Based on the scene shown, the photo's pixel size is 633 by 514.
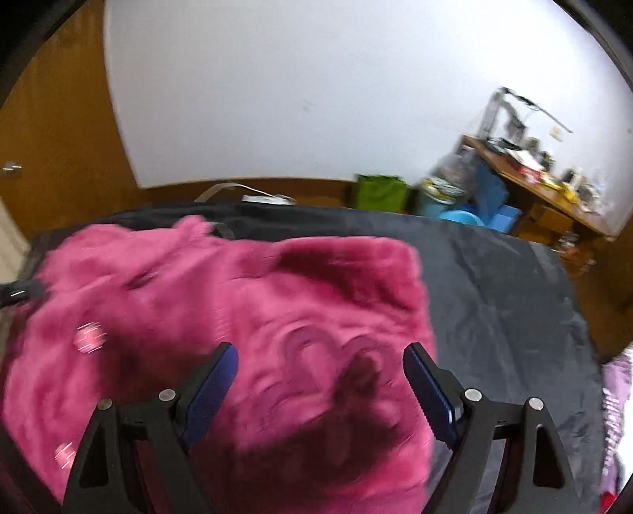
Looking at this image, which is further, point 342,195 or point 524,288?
point 342,195

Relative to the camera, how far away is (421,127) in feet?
3.695

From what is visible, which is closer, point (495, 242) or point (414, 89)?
point (495, 242)

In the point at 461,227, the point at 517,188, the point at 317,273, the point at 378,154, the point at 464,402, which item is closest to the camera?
the point at 464,402

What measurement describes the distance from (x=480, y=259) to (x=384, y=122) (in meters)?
1.197

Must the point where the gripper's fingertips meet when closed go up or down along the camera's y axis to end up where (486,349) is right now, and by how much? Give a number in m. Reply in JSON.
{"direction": "down", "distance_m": 0.043}

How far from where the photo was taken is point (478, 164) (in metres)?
1.088

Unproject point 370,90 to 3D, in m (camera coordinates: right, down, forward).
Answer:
(0.278, -0.971, 0.992)

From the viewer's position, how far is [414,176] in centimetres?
139.3

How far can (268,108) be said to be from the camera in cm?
109.0

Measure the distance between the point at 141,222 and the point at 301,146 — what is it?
1209mm

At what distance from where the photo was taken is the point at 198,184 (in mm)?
1451

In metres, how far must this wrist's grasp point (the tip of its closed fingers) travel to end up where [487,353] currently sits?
0.204

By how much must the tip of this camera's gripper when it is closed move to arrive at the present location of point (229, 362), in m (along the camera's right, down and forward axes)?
(-0.041, 0.002, -0.029)

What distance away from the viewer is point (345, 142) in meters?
1.259

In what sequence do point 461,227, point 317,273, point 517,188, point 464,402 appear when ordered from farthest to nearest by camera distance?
1. point 517,188
2. point 461,227
3. point 317,273
4. point 464,402

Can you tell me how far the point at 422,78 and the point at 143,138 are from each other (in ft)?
5.631

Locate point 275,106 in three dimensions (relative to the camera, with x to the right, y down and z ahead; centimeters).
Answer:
(-22.9, -91.8, 107.8)

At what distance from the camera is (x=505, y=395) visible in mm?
179

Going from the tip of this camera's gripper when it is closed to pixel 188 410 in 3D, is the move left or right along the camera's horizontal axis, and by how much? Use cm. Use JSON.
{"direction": "left", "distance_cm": 4.2}

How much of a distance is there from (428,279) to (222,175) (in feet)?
5.048

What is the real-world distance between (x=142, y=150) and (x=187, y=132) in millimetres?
398

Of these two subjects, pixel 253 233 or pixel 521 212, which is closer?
pixel 253 233

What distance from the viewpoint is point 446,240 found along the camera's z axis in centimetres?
29.9

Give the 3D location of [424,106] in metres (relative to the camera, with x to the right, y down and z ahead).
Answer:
(0.589, -0.940, 1.020)

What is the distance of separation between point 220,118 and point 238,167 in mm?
356

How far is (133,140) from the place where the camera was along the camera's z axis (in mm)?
1101
